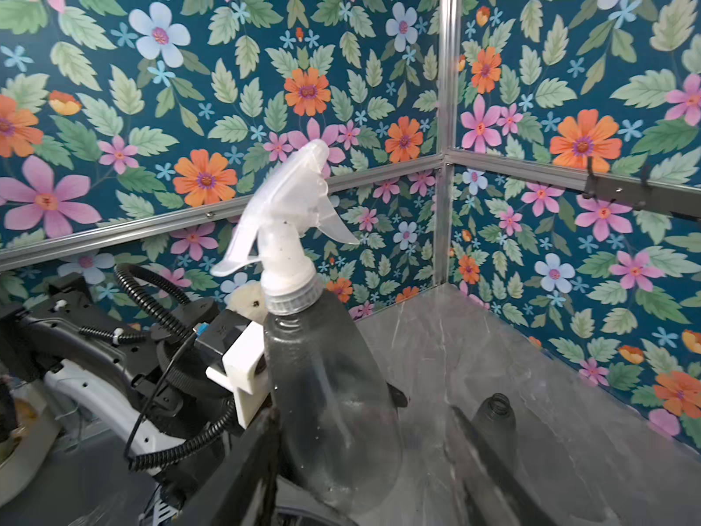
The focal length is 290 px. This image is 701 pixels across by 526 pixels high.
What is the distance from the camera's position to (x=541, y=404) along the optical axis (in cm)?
60.7

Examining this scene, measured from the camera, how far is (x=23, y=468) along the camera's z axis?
563 millimetres

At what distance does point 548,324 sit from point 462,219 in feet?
1.119

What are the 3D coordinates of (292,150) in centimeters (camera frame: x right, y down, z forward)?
(-13.3, -24.3, 67.0)

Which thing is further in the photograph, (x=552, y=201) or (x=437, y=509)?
(x=552, y=201)

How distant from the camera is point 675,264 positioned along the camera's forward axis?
0.475 meters

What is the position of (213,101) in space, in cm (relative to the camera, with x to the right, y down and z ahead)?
(-26.9, -29.6, 57.3)

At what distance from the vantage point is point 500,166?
2.284 feet

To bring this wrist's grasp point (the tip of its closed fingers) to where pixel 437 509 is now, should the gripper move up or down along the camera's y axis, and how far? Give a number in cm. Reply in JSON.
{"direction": "down", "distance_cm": 31.9}

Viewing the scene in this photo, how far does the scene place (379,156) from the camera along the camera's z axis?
770 mm

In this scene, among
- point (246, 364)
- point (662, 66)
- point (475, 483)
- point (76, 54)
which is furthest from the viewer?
point (76, 54)

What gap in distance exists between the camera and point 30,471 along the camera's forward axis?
574 millimetres

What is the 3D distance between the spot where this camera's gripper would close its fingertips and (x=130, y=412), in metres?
0.427

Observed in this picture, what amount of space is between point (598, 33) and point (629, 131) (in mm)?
159

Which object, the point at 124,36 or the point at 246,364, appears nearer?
the point at 246,364

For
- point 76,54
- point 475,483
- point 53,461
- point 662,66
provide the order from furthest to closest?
point 53,461, point 76,54, point 662,66, point 475,483

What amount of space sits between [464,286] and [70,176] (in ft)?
3.233

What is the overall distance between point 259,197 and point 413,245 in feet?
2.734

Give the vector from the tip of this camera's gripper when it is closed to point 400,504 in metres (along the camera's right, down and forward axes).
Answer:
(0.080, 0.319, 0.394)

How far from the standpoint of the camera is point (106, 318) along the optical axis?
360mm

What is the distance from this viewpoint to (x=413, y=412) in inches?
24.55

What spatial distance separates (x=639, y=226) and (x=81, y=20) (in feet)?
3.197

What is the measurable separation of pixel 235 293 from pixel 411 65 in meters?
0.678

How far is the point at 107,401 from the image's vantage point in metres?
0.385

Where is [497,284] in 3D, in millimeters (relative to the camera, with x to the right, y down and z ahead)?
(406, 53, 815)

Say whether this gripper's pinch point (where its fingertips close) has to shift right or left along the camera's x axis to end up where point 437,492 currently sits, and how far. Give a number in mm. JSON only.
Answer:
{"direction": "right", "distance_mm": 144}

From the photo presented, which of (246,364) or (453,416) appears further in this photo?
(246,364)
